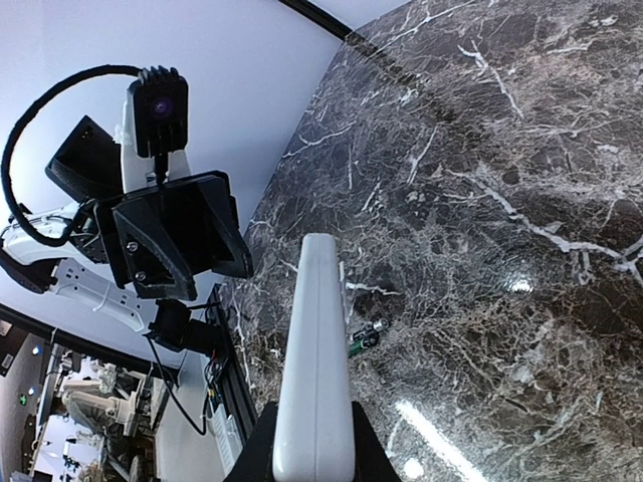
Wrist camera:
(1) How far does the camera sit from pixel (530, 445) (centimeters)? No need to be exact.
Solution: 15 cm
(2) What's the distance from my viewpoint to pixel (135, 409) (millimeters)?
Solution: 1172 mm
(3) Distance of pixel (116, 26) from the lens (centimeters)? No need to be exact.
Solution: 59 cm
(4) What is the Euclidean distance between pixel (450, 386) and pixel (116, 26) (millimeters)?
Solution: 887 mm
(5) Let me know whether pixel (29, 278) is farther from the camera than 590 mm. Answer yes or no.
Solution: No
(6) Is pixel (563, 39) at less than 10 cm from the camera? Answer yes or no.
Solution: No
